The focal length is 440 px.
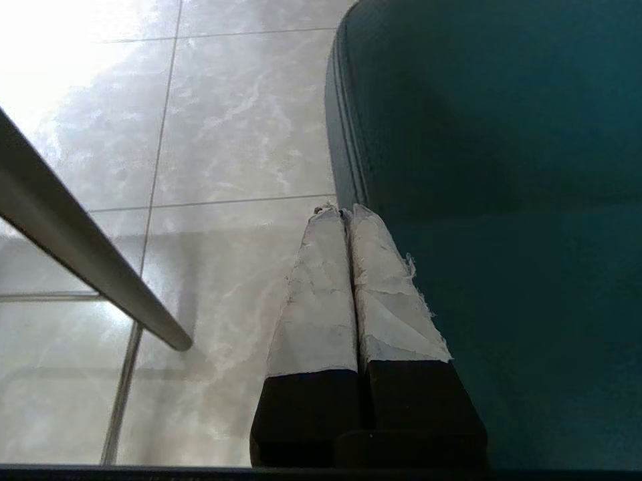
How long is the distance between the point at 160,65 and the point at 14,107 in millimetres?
370

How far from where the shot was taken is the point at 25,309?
0.773m

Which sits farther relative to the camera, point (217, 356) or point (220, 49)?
point (220, 49)

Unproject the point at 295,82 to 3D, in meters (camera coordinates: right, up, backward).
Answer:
(-0.069, 0.411, -1.137)

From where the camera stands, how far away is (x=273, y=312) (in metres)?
0.800

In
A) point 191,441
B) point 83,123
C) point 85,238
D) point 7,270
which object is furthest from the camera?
point 83,123

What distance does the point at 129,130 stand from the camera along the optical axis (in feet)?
3.336

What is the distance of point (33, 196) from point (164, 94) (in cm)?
83.4

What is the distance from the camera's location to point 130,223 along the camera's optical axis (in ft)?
2.913

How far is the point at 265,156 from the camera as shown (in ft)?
3.280

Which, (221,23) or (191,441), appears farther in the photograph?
(221,23)

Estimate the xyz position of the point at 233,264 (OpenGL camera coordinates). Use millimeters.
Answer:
(-172, -48, -849)

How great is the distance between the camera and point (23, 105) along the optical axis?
104.5 centimetres

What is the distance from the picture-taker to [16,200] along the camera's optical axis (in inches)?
13.04

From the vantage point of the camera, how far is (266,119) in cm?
106.5

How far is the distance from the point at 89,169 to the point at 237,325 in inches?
20.09

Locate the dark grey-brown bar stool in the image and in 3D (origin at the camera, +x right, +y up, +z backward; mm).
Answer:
(70, 247), at (-235, -7, -397)

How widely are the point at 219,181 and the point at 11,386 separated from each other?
54.2cm
